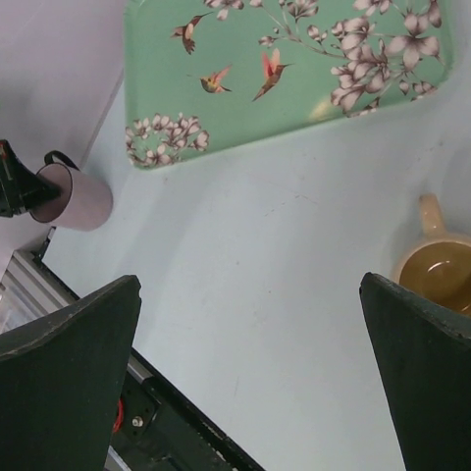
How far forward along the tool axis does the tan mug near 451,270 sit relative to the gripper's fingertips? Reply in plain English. The forward offset of the tan mug near 451,270 from the gripper's fingertips along the gripper's axis is 13.5 cm.
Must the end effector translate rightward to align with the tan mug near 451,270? Yep
